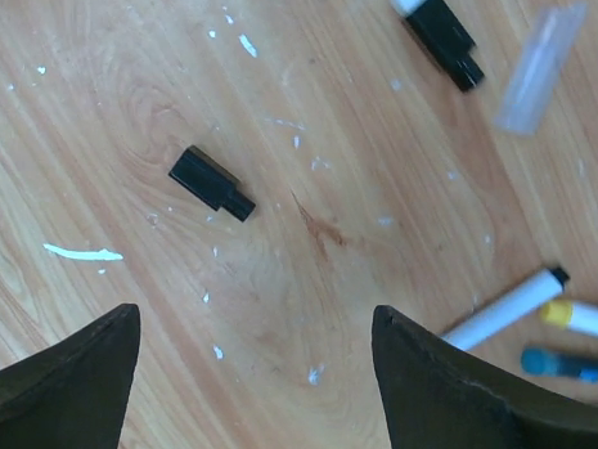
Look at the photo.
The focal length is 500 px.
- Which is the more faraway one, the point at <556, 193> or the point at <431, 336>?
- the point at <556, 193>
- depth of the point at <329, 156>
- 190 millimetres
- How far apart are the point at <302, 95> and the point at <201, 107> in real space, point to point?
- 38 millimetres
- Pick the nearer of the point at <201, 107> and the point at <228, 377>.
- the point at <201, 107>
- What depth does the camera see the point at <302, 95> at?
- 184 millimetres
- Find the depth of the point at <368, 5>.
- 176 millimetres
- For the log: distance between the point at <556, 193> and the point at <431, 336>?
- 104 millimetres
